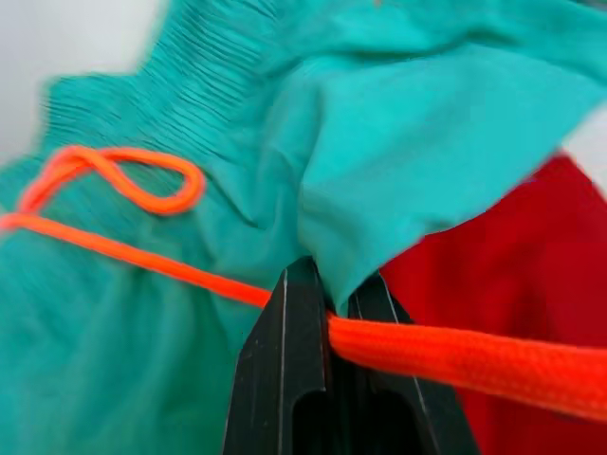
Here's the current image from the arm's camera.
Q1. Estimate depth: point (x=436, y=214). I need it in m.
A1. about 0.08 m

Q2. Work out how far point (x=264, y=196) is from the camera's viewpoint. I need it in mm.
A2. about 116 mm

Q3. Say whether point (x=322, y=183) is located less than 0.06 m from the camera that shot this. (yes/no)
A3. no

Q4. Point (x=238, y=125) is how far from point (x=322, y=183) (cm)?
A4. about 7 cm

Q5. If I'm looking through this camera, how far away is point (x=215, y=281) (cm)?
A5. about 10 cm

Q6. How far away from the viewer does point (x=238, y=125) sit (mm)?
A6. about 144 mm

